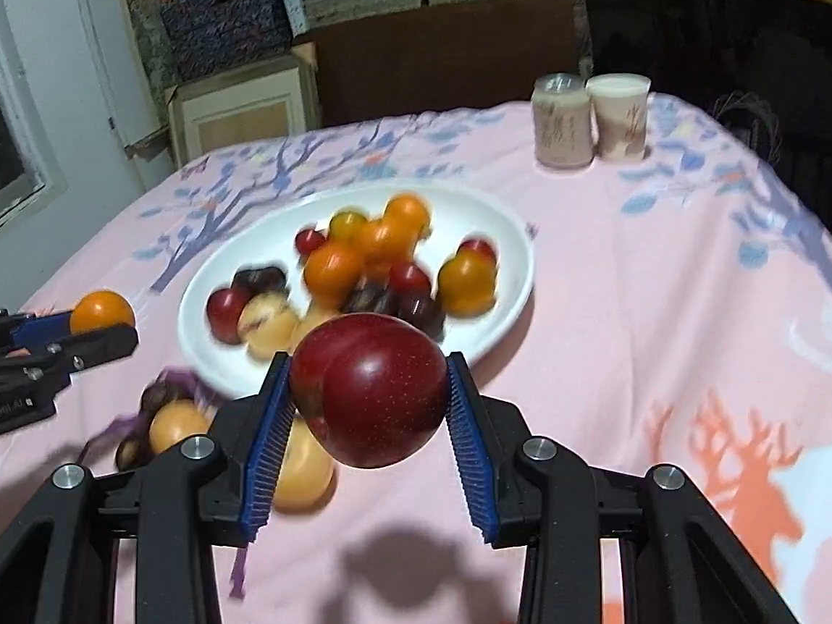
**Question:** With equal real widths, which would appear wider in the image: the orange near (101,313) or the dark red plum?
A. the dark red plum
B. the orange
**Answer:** A

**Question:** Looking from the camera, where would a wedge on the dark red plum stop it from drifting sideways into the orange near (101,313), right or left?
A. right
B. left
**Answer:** B

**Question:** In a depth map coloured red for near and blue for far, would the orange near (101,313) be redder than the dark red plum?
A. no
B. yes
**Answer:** A

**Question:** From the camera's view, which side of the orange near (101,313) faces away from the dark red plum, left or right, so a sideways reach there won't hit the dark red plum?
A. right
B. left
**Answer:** B

